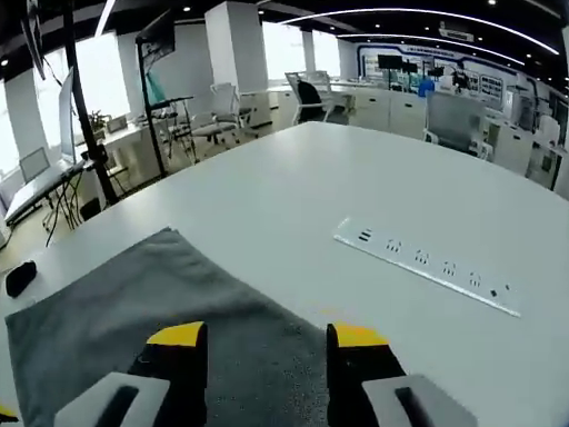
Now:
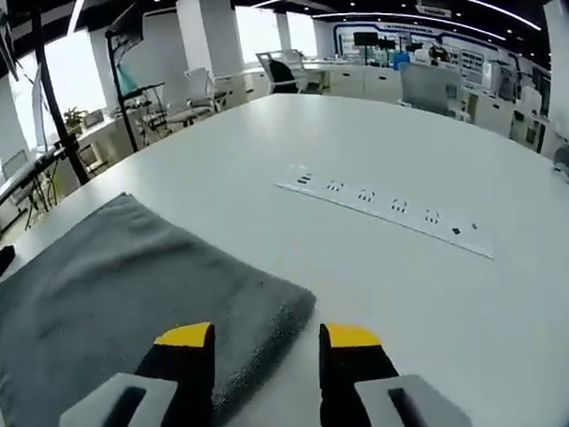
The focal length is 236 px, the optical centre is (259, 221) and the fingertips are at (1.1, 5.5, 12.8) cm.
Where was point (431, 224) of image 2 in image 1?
[474, 286]
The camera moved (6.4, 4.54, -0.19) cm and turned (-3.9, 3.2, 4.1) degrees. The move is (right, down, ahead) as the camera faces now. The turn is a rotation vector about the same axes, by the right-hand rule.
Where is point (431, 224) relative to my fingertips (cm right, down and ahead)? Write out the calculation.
Match in image 1: (474, 286)
Lens distortion: too large to triangulate
Depth by eye ≈ 20.3 cm
Right of the camera ≈ 18.4 cm
Down from the camera ≈ 0.3 cm
Offset = (right, down, depth) − fingertips = (18.4, 0.3, 20.3) − (1.1, 5.5, 12.8) = (17.3, -5.2, 7.5) cm
Between the fingers? no
